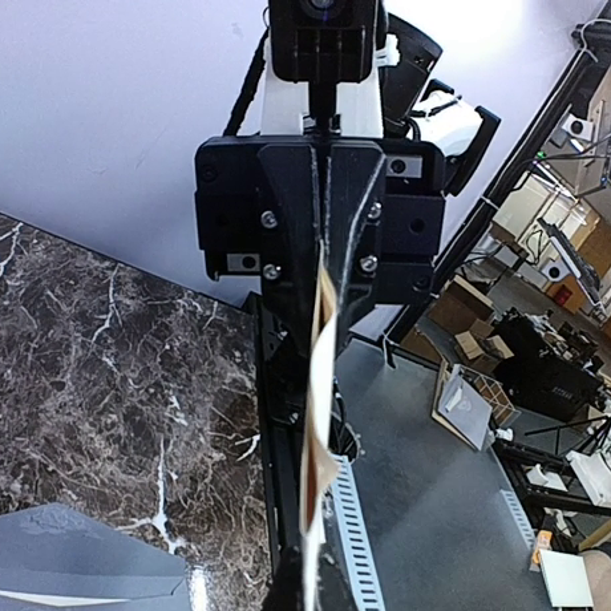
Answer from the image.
Question: Which side of the grey envelope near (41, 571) do I nudge, right or left, so it ends up closer to the middle of the image?
Answer: Left

Question: To centre the grey envelope, which direction would be productive to pan, left or right?
Answer: Left

